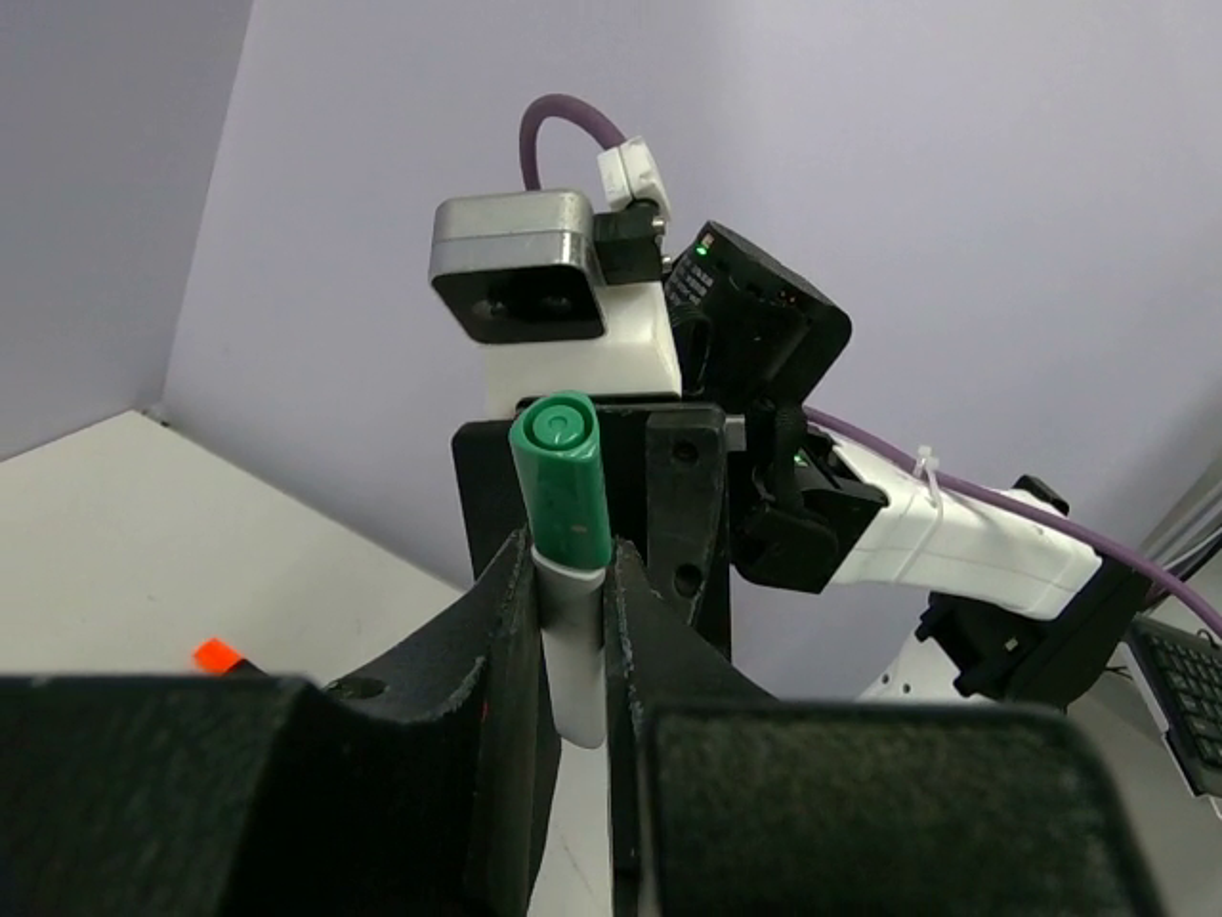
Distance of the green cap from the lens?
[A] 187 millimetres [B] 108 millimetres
B
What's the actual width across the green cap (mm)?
12 millimetres
